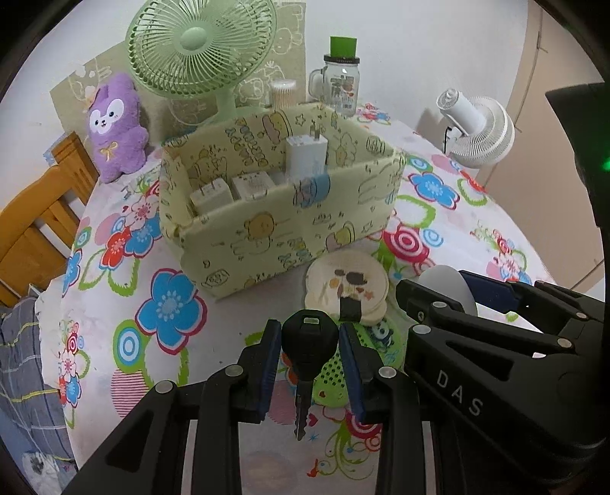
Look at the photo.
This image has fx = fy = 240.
<question>camera-to-point at (124, 178) minus camera-to-point at (209, 298)?</question>
<answer>130mm.</answer>
<question>Which would the camera see as farther away: the point at (328, 182) or the point at (124, 346)?</question>
<answer>The point at (124, 346).</answer>
<question>Hey, which is nearer the camera, the point at (183, 348) or the point at (313, 438)?</question>
<answer>The point at (313, 438).</answer>
<question>What's the range from the camera to the point at (331, 427)?</question>
<answer>150mm.</answer>
<question>Work out how far the point at (331, 427) is from the point at (209, 298).</question>
<answer>156mm.</answer>
<question>distance from the point at (183, 348) to the point at (313, 438)?</question>
<answer>136mm.</answer>
<question>If you measured straight from the point at (328, 182) to the point at (124, 178) with a ruler, what would you get?</question>
<answer>443mm.</answer>
